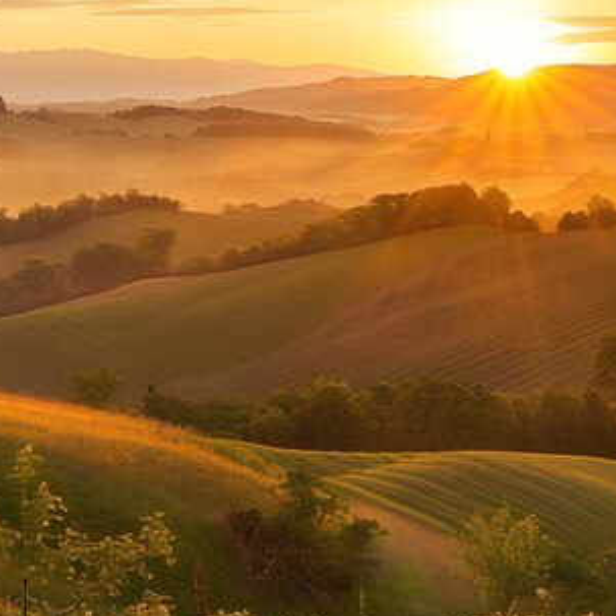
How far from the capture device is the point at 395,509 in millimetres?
46915

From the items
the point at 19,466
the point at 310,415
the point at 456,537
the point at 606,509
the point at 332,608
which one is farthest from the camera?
the point at 310,415

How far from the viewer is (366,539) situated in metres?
38.4

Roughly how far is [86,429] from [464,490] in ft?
57.5

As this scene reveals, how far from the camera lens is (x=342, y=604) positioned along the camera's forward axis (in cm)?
3587

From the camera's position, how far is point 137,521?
35.1 meters

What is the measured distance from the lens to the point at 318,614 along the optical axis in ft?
113

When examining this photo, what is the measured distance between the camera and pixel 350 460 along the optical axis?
57.5 meters

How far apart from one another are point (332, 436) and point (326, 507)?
34823mm

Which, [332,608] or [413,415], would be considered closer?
[332,608]

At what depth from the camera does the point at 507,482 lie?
2129 inches

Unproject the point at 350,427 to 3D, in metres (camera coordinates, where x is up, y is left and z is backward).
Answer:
(-7.28, -2.55, -73.89)

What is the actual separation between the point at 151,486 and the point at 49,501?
1134 inches

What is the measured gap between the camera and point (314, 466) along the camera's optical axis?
176 feet

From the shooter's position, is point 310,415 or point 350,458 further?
point 310,415

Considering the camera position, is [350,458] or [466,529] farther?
[350,458]

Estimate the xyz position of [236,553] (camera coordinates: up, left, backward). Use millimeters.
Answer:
(-7249, 2105, -35705)

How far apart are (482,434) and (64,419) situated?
3875 cm

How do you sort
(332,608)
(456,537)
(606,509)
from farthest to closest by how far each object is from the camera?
(606,509) → (456,537) → (332,608)

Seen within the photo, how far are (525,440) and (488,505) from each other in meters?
30.0

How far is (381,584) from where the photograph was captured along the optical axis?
3770 cm

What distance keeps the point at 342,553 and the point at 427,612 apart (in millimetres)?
3091

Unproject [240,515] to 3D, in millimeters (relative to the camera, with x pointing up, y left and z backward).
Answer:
(-6347, 2062, -37083)
